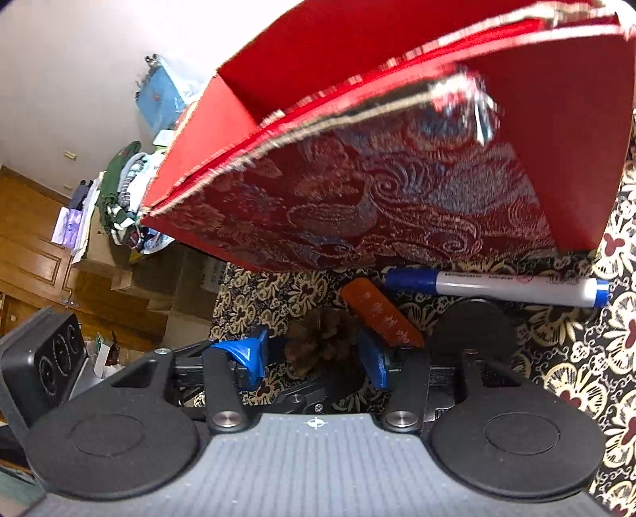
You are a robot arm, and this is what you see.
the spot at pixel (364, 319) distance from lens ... 17cm
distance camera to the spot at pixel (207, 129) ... 24cm
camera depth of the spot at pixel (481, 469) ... 4cm
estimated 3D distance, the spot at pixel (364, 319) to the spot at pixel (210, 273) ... 115cm
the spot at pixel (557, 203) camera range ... 8cm
